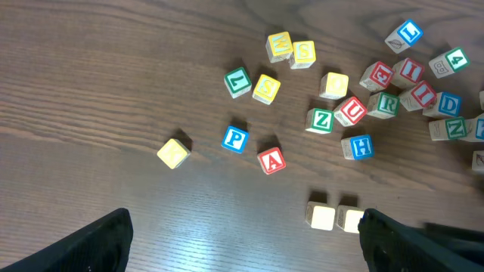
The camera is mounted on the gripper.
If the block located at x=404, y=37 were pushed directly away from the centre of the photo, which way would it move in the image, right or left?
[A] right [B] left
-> A
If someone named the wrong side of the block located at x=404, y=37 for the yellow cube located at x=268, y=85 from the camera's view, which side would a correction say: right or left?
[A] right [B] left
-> B
